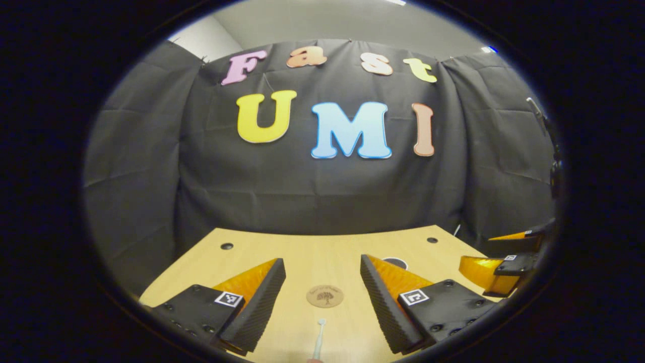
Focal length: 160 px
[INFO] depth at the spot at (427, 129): 0.774 m
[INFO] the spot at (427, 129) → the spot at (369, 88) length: 0.446 m
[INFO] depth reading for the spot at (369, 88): 0.766 m
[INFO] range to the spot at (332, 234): 0.875 m
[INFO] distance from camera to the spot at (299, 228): 0.878 m
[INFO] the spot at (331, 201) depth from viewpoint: 0.851 m
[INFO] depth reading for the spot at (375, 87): 0.761 m
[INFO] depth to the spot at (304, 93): 0.781 m
